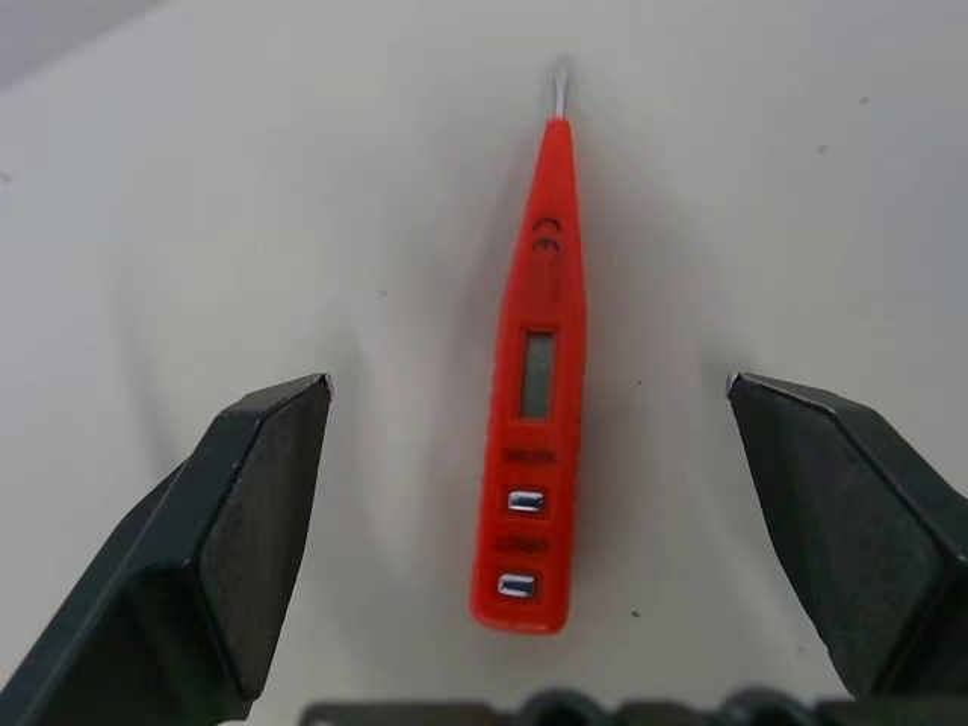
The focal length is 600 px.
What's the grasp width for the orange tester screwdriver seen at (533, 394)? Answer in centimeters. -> 1.6
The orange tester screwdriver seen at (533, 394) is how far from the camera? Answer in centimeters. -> 10.7
